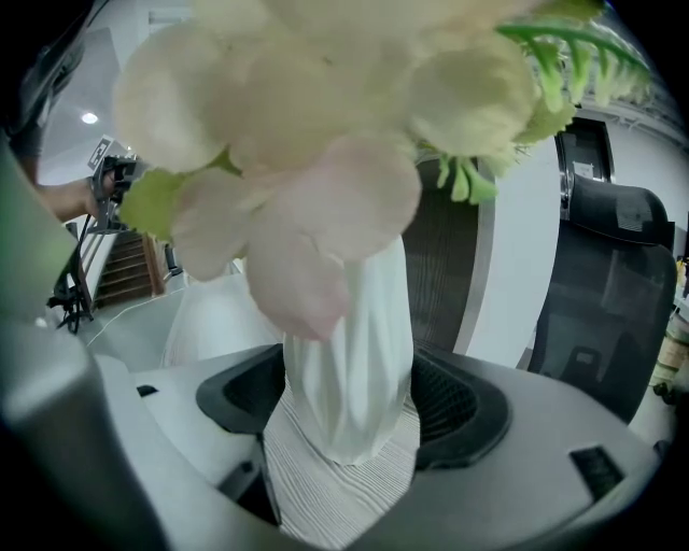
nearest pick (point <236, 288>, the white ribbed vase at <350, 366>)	the white ribbed vase at <350, 366>
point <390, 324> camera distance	70 mm
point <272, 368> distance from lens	70 mm
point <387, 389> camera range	68 mm
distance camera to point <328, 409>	67 mm
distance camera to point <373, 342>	67 mm
